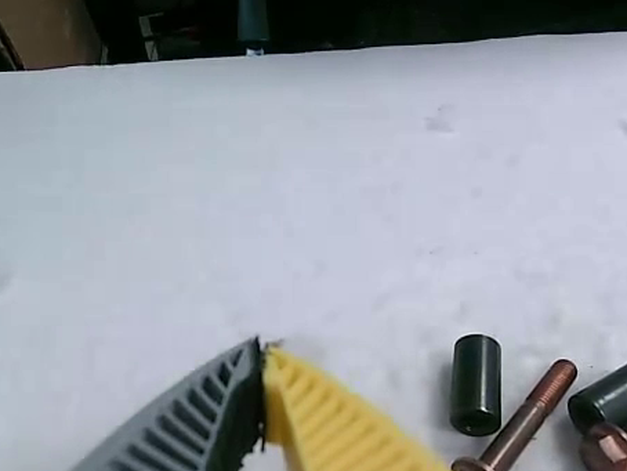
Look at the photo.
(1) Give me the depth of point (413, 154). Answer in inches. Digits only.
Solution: 13.7
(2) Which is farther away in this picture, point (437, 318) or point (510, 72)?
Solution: point (510, 72)
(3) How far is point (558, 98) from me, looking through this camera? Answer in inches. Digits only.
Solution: 15.0
